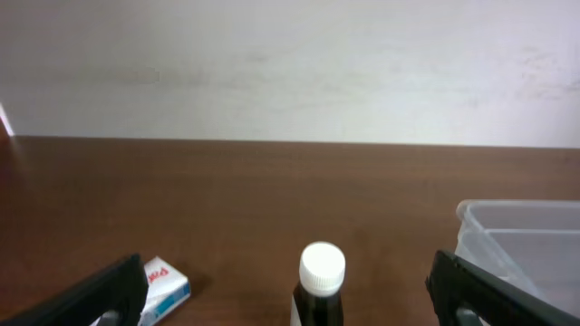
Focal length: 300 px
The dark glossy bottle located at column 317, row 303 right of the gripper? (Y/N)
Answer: Y
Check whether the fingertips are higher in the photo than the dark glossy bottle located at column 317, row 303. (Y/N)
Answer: Y
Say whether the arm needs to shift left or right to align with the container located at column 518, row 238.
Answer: right
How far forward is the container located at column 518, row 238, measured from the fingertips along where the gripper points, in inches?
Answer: 6.5 inches
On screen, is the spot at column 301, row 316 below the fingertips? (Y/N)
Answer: Y
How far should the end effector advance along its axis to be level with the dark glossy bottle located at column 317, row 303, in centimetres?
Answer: 6.1 centimetres
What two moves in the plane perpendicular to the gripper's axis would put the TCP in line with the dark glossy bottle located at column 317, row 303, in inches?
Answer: right: 0.7 inches / down: 3.7 inches
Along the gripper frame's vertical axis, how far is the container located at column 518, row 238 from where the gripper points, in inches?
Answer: down: 5.1 inches
